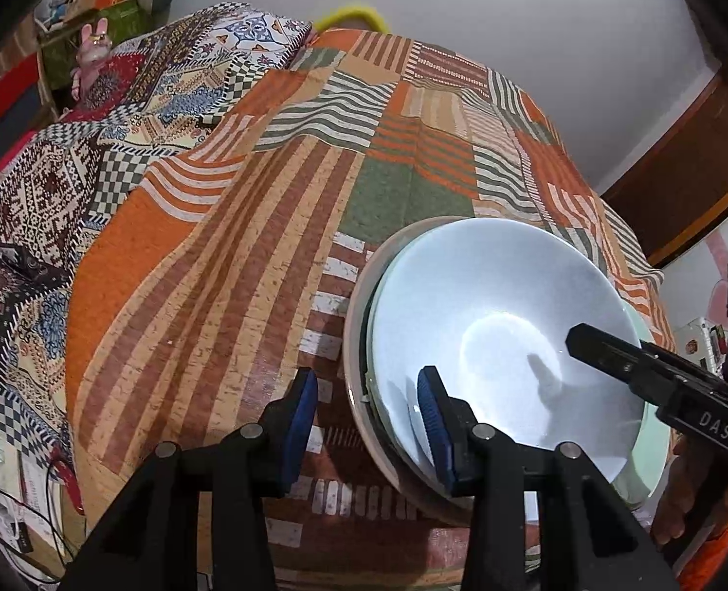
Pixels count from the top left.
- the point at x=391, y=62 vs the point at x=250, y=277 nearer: the point at x=250, y=277
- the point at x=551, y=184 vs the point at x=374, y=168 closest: the point at x=374, y=168
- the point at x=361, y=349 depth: 10.7 cm
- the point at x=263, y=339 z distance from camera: 13.3 cm
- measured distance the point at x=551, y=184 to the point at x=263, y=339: 39.6 cm
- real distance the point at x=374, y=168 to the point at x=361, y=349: 18.0 cm
